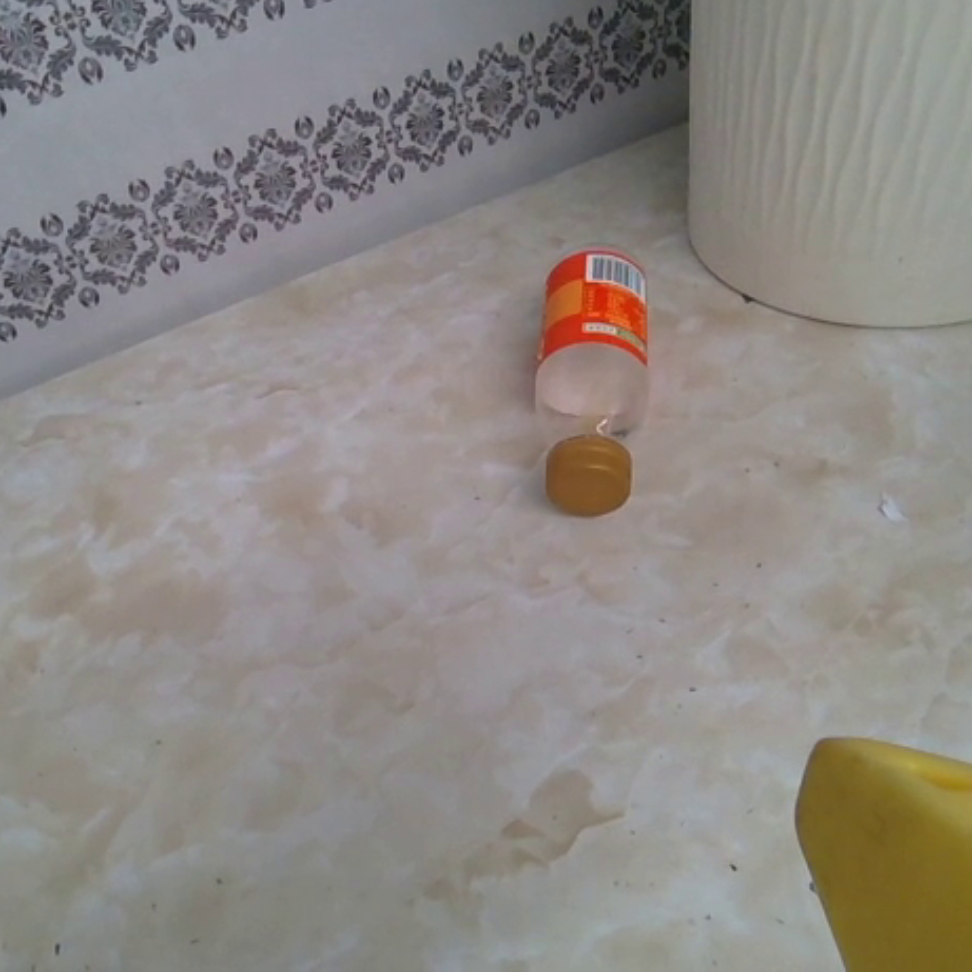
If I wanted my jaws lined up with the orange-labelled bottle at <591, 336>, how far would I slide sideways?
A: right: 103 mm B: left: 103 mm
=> A
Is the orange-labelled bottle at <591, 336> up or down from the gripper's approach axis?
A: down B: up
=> A
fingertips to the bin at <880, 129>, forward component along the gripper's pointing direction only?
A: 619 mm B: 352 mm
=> B
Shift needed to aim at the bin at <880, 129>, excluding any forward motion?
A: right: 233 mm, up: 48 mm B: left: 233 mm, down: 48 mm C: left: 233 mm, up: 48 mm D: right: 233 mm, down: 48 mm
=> A
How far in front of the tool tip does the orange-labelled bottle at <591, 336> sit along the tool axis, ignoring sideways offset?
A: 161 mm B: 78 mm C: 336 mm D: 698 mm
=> C
